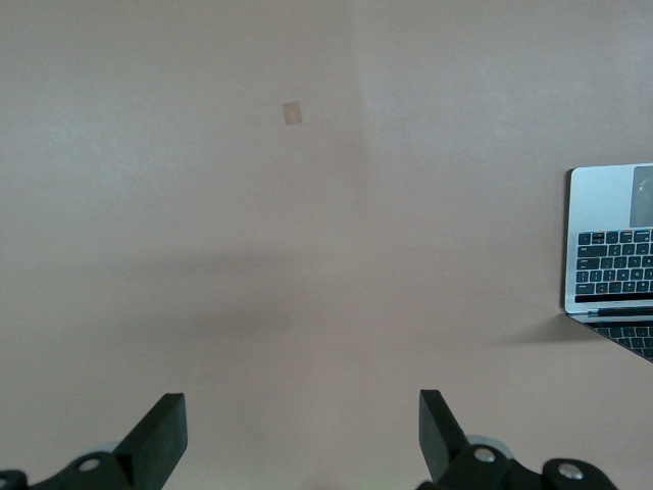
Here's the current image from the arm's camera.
In this image, the depth of the spot at pixel (293, 31) is roughly 52.7 cm.
The offset in depth of the spot at pixel (207, 300) relative to the spot at pixel (323, 27) is 8.3 cm.
The depth at the spot at pixel (570, 403) is 60.6 cm.
A string stretched from the spot at pixel (570, 403) to the spot at pixel (293, 31) would measure 68.3 cm.
In camera coordinates, the spot at pixel (180, 290) has a depth of 60.7 cm.
Measured from the camera, the spot at pixel (65, 290) is 61.7 cm away.
Straight-line distance, the spot at pixel (350, 378) to the spot at pixel (323, 27): 50.9 cm.
